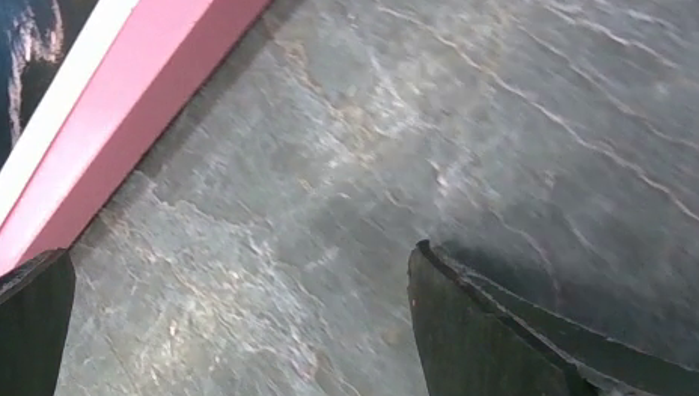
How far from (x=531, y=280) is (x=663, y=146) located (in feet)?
0.121

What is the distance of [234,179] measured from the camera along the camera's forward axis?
186 millimetres

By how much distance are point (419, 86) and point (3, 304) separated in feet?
0.325

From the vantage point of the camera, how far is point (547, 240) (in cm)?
14.3

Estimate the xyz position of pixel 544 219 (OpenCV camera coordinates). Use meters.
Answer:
(0.039, 0.004, 0.142)

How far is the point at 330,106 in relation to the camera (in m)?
0.165

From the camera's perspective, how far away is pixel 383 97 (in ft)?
0.516

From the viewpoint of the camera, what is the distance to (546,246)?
14.3 cm

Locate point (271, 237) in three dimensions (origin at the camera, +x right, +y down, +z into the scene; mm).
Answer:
(-22, 11, 181)

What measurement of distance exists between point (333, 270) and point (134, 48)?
8.0 centimetres

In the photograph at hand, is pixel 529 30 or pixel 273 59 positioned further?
pixel 273 59

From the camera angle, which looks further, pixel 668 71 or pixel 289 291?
pixel 289 291

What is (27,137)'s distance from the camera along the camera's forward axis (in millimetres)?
202

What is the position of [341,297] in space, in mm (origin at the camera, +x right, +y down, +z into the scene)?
(-3, 26, 172)

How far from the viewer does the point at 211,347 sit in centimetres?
20.0

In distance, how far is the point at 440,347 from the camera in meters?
0.129

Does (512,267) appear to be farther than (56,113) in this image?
No

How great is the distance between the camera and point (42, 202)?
203 mm

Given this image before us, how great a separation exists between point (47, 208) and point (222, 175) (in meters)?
0.064

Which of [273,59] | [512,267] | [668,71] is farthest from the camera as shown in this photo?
[273,59]

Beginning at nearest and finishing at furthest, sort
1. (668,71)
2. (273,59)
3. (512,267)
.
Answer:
(668,71) → (512,267) → (273,59)

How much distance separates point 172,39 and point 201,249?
2.62 inches

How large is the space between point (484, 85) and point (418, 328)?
0.054m
